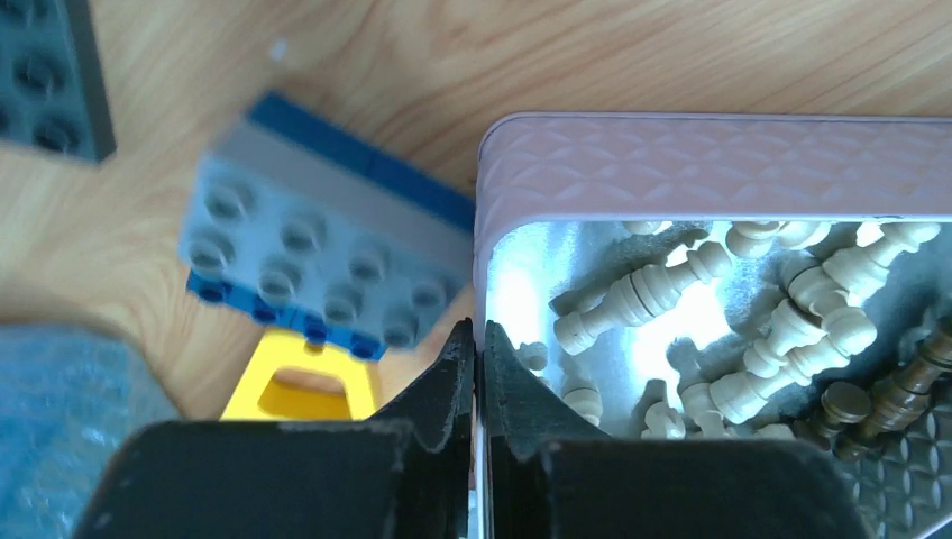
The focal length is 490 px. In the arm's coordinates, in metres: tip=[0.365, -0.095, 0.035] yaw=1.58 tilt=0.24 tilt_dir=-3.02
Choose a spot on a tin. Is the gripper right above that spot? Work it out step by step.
Tin: pixel (696, 168)
Spot straight below the gripper: (482, 282)
Error right in the picture: about 0.048 m
Error up in the picture: about 0.060 m
Picture right, in the arm's axes = (cos(yaw), sin(yaw)) = (cos(1.58), sin(1.58)) = (-0.009, 1.000)
Picture up, in the arm's axes = (-sin(yaw), cos(yaw)) = (-1.000, -0.009)
Move = error right * picture right + error up * picture up = 0.048 * (-0.009, 1.000) + 0.060 * (-1.000, -0.009) = (-0.060, 0.047) m
New position = tip + move = (0.365, -0.095) + (-0.060, 0.047) = (0.305, -0.048) m
Distance to move = sqrt((-0.060)^2 + 0.047^2) = 0.076 m
Lined up (within 0.02 m)? 0.076 >= 0.02, so no
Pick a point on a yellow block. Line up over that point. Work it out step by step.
Yellow block: pixel (303, 387)
Spot straight below the gripper: (482, 282)
Error right in the picture: about -0.076 m
Error up in the picture: about -0.059 m
Picture right, in the arm's axes = (cos(yaw), sin(yaw)) = (cos(1.58), sin(1.58)) = (-0.009, 1.000)
Picture up, in the arm's axes = (-sin(yaw), cos(yaw)) = (-1.000, -0.009)
Move = error right * picture right + error up * picture up = -0.076 * (-0.009, 1.000) + (-0.059) * (-1.000, -0.009) = (0.060, -0.075) m
New position = tip + move = (0.365, -0.095) + (0.060, -0.075) = (0.425, -0.170) m
Distance to move = sqrt(0.060^2 + (-0.075)^2) = 0.096 m
Lined up already (within 0.02 m)? 0.096 >= 0.02, so no
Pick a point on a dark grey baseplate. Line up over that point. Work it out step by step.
Dark grey baseplate: pixel (51, 80)
Spot straight below the gripper: (482, 282)
Error right in the picture: about -0.104 m
Error up in the picture: about 0.070 m
Picture right, in the arm's axes = (cos(yaw), sin(yaw)) = (cos(1.58), sin(1.58)) = (-0.009, 1.000)
Picture up, in the arm's axes = (-sin(yaw), cos(yaw)) = (-1.000, -0.009)
Move = error right * picture right + error up * picture up = -0.104 * (-0.009, 1.000) + 0.070 * (-1.000, -0.009) = (-0.069, -0.105) m
New position = tip + move = (0.365, -0.095) + (-0.069, -0.105) = (0.296, -0.200) m
Distance to move = sqrt((-0.069)^2 + (-0.105)^2) = 0.126 m
Lined up already (within 0.02 m)? 0.126 >= 0.02, so no
